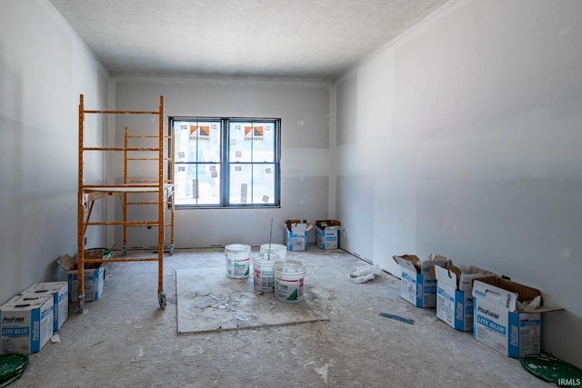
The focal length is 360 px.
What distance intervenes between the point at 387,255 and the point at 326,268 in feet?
2.46

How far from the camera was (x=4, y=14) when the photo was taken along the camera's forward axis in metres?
2.48

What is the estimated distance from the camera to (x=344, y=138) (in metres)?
5.45

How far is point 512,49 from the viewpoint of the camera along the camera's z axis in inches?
98.7

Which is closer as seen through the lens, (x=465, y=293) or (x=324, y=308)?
(x=465, y=293)

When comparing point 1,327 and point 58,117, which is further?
point 58,117

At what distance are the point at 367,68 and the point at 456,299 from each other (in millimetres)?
3153

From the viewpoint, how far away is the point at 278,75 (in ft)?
18.0

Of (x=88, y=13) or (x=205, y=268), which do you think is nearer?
(x=88, y=13)

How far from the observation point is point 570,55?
2.12 metres

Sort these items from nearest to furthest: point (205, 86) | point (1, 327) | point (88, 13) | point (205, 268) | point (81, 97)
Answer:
point (1, 327) → point (81, 97) → point (88, 13) → point (205, 268) → point (205, 86)

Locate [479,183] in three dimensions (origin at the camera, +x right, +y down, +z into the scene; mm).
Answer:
(1467, -85, 2803)

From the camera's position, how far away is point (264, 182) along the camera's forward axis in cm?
575

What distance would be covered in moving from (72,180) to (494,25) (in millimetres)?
4051

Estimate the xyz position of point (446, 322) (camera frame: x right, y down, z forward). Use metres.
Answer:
(1.17, 0.97, 2.72)

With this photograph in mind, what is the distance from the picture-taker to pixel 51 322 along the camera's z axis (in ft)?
8.05

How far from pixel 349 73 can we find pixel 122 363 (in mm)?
4533

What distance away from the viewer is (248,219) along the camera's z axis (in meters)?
5.62

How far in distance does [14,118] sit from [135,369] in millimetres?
1994

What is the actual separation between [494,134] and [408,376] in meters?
1.80

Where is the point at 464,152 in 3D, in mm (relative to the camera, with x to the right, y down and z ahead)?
(1422, -343, 2959)

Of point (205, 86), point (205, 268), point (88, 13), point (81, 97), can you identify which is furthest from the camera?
point (205, 86)

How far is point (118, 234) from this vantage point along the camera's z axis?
537 centimetres
